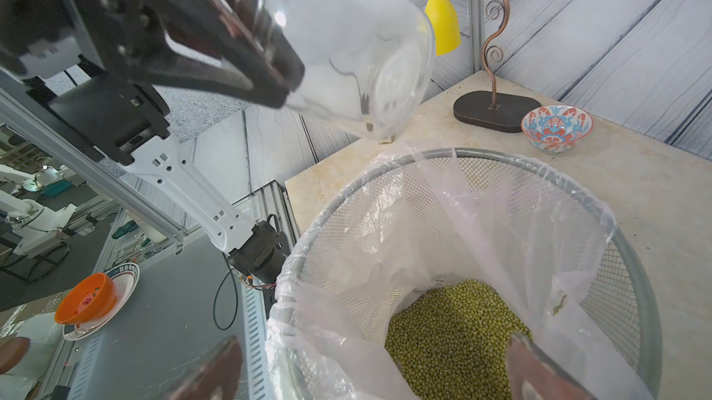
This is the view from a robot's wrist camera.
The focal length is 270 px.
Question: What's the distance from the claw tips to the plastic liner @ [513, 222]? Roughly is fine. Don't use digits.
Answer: Twenty centimetres.

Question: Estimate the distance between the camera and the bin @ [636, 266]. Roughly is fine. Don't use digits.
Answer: Fifteen centimetres.

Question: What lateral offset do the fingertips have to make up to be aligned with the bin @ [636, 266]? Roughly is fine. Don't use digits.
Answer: Fifteen centimetres to the right.

